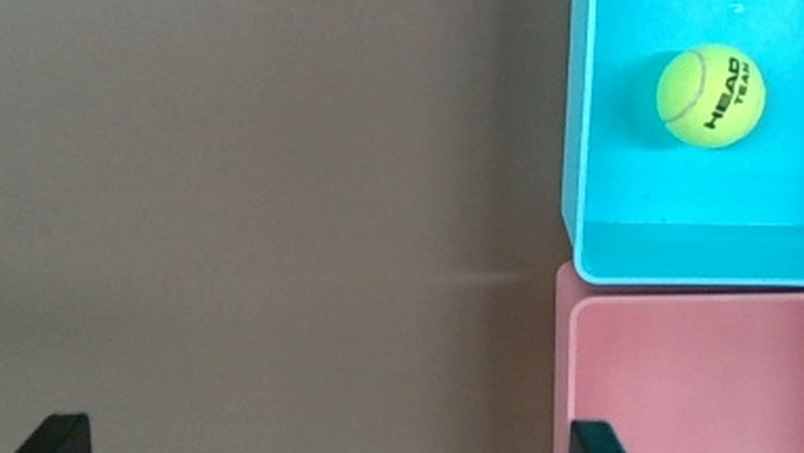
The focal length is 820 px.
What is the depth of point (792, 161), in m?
0.569
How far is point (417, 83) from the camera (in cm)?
56.6
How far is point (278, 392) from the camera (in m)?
0.606
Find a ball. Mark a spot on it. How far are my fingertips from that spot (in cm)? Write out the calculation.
Where the fingertips would meet: pixel (336, 439), depth ≈ 16.4 cm
Ball: pixel (710, 93), depth ≈ 49.6 cm
Ahead = object depth - fingertip depth = 49.6 - 16.4 = 33.2 cm
Right of the fingertips ≈ 20.6 cm
Down from the fingertips ≈ -8.9 cm
Total distance = √(ahead² + right² + down²) = √(33.2² + 20.6² + (-8.9)²) = 40.1 cm
